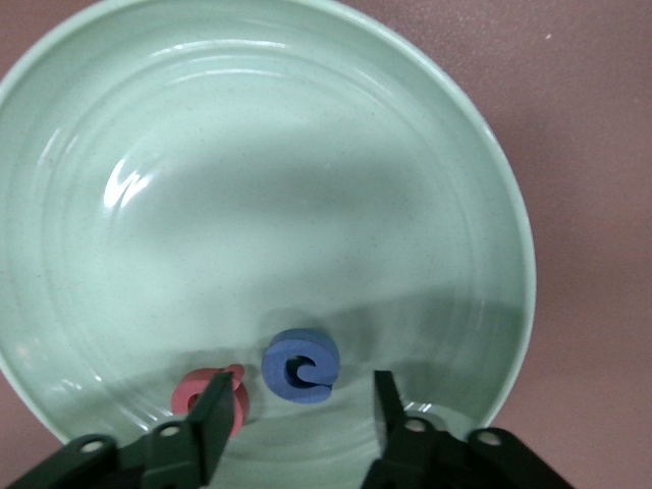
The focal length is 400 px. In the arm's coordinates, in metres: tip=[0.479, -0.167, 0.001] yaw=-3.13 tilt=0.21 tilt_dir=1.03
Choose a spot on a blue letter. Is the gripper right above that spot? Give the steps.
Blue letter: at (301, 365)
Where the gripper would land: (302, 389)
Error right in the image ≈ 0.000 m
Error up in the image ≈ 0.012 m
Image right, in the arm's axes = (cos(yaw), sin(yaw)) = (cos(-3.13), sin(-3.13)) = (-1.000, -0.012)
Image up, in the arm's axes = (-sin(yaw), cos(yaw)) = (0.012, -1.000)
Move = error right × image right + error up × image up = 0.000 × (-1.000, -0.012) + 0.012 × (0.012, -1.000) = (0.000, -0.012) m
New position = tip + move = (0.479, -0.167) + (0.000, -0.012) = (0.479, -0.179) m
Length of the move = √(0.000² + (-0.012)²) = 0.012 m
Lined up (within 0.02 m)? 0.012 < 0.02, so yes
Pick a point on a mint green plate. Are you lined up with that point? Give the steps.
Mint green plate: at (256, 183)
Where the gripper would land: (302, 389)
Error right in the image ≈ -0.016 m
Error up in the image ≈ 0.085 m
Image right, in the arm's axes = (cos(yaw), sin(yaw)) = (cos(-3.13), sin(-3.13)) = (-1.000, -0.012)
Image up, in the arm's axes = (-sin(yaw), cos(yaw)) = (0.012, -1.000)
Move = error right × image right + error up × image up = -0.016 × (-1.000, -0.012) + 0.085 × (0.012, -1.000) = (0.017, -0.085) m
New position = tip + move = (0.479, -0.167) + (0.017, -0.085) = (0.496, -0.252) m
Length of the move = √(0.017² + (-0.085)²) = 0.087 m
Lined up (within 0.02 m)? 0.087 ≥ 0.02, so no
